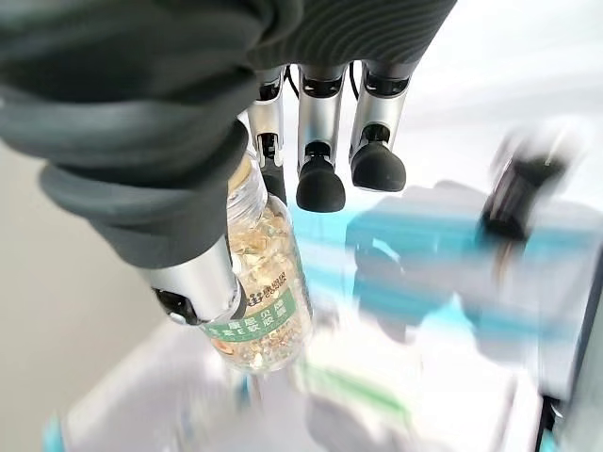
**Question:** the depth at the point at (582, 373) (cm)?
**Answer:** 21.8 cm.

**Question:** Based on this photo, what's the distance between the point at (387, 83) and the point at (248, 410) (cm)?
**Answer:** 44.4 cm.

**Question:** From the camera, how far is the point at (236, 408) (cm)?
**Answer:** 41.5 cm.

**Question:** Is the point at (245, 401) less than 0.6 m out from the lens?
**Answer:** Yep.

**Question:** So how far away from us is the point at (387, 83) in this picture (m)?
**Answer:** 0.107 m.

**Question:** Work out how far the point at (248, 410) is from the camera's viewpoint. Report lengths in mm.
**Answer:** 410 mm.

